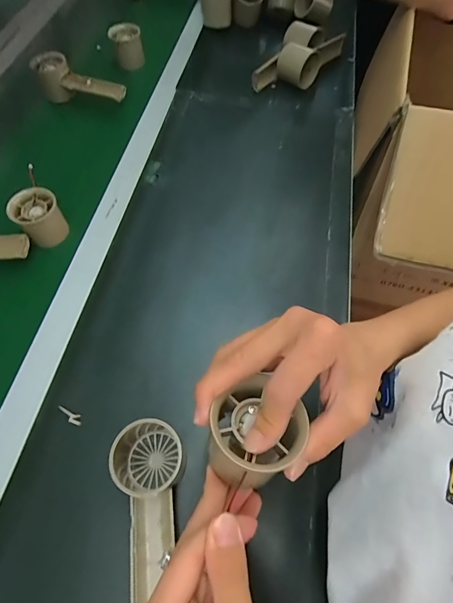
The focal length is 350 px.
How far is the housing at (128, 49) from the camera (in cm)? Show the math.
Edges: (126, 22), (126, 70)
True size ≈ 8.8 cm
Size in the image = 70 - 22 = 48 px
Distance = focal length * true size / size in the image = 350 * 8.8 / 48 = 64.2 cm
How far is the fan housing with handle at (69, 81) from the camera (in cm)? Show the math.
Edges: (33, 57), (119, 102)
True size ≈ 16.0 cm
Size in the image = sqrt((119 - 33)^2 + (102 - 57)^2) = 97 px
Distance = focal length * true size / size in the image = 350 * 16.0 / 97 = 57.7 cm
